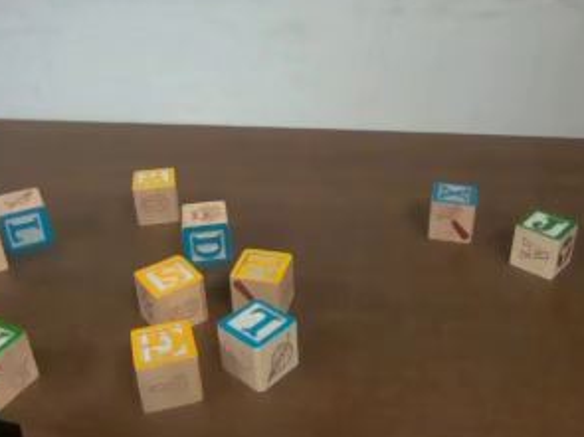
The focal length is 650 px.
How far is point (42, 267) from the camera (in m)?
0.43
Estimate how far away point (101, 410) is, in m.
0.32
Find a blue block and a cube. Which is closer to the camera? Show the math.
Blue block: at (24, 226), depth ≈ 44.3 cm
Cube: at (165, 347), depth ≈ 31.7 cm
Comparison: 31.7 < 44.3
Answer: cube
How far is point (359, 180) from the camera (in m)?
0.54
